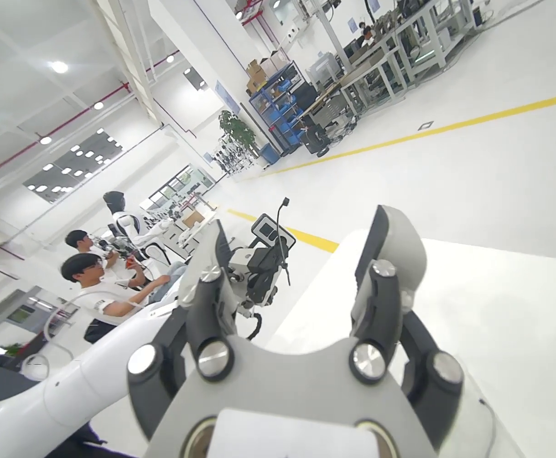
Could you estimate how far the point at (x=425, y=164) is from the camera? Answer: About 1.57 m
checking depth order, the point at (x=184, y=166) or the point at (x=368, y=60) nearer the camera? Answer: The point at (x=368, y=60)
Okay, the point at (x=90, y=201) versus the point at (x=433, y=149): which one's closer to the camera? Answer: The point at (x=433, y=149)
Is the point at (x=490, y=154) nearer the camera than the point at (x=142, y=178), or is it the reverse? Answer: The point at (x=490, y=154)
Now find how far the point at (x=433, y=149) is from the point at (x=490, y=154). Answer: About 0.46 m
Tell me the distance between the point at (x=90, y=201) and the point at (x=425, y=164). Answer: About 7.24 m
